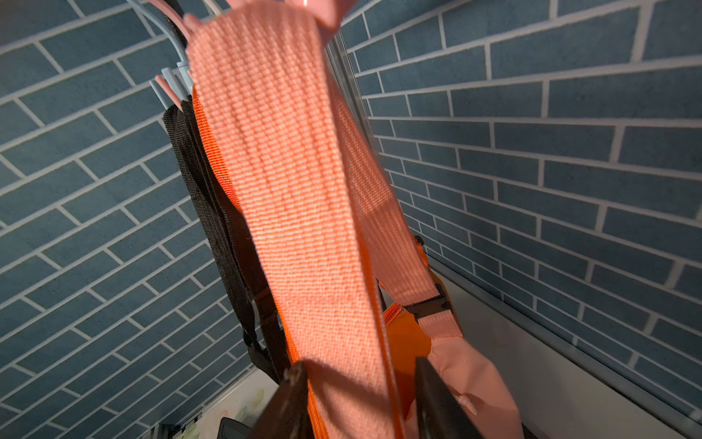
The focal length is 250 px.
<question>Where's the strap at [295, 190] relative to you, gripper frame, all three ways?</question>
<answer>1.6 centimetres left, then 6.6 centimetres up, then 0.1 centimetres forward</answer>
